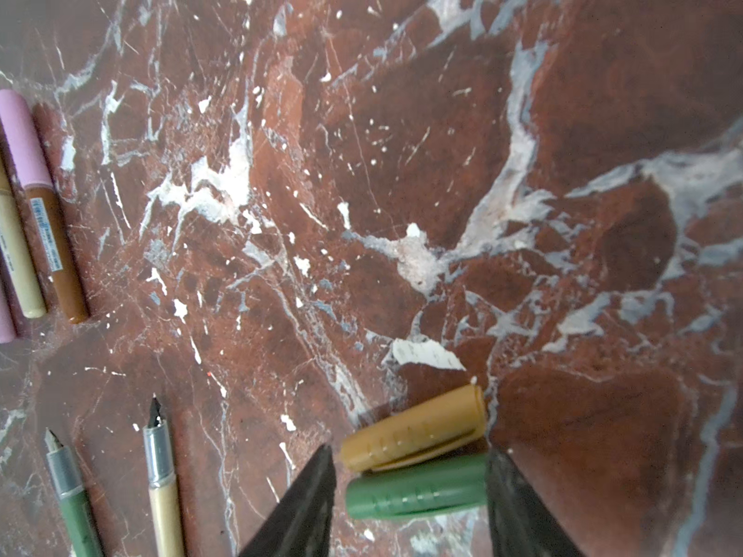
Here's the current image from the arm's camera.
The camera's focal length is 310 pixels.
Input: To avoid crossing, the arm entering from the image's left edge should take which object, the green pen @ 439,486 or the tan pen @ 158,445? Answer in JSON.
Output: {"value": "the tan pen"}
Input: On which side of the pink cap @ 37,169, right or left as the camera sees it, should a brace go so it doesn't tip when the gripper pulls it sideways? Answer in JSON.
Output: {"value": "right"}
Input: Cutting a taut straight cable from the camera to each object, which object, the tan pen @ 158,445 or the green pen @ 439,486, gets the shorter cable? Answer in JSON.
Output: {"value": "the green pen"}
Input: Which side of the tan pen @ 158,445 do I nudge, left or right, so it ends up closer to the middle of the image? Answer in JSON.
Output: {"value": "left"}
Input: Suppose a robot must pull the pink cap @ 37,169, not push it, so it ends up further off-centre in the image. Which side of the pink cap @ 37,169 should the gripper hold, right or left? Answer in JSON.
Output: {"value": "left"}
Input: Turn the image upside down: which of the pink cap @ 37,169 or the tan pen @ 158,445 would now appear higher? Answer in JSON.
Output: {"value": "the tan pen"}
